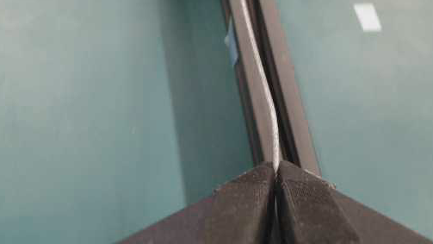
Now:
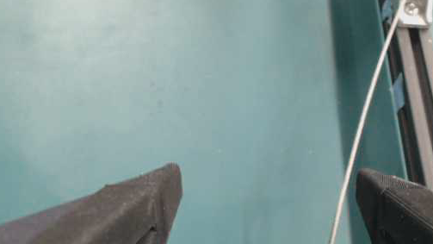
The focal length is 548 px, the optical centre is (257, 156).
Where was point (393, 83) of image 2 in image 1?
[227, 32]
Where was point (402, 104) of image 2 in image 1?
[236, 57]
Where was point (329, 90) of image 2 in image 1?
[156, 50]
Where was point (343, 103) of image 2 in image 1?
[175, 63]
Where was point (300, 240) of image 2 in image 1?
hidden
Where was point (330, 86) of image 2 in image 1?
[158, 45]
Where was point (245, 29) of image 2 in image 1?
out of view
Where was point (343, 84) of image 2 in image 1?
[173, 40]
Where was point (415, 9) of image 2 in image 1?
out of view
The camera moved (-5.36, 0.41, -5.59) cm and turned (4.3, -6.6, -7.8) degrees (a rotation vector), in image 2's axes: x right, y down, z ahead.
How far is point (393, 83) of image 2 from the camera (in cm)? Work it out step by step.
Same point in image 1: (227, 32)
Lens distortion: small
Without the rotation = (227, 32) rotated by (-4.3, 6.6, 7.8) degrees = (304, 76)
Disparity in x = 304 - 393 = -89 px
Pixels from centre = 304 - 257 = 47 px
Depth = (focal length * move right - pixels from centre * move ahead) / disparity = (548 * (-5.36) - 47 * (-5.59)) / (-89) = (-2937.28 - (-262.73)) / (-89) = -2674.55 / (-89) = 30.1 cm
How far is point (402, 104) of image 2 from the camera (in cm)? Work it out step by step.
Same point in image 1: (236, 57)
Lens distortion: small
Without the rotation = (236, 57) rotated by (-4.3, 6.6, 7.8) degrees = (310, 101)
Disparity in x = 310 - 402 = -92 px
Pixels from centre = 310 - 257 = 53 px
Depth = (focal length * move right - pixels from centre * move ahead) / disparity = (548 * (-5.36) - 53 * (-5.59)) / (-92) = (-2937.28 - (-296.27)) / (-92) = -2641.01 / (-92) = 28.7 cm
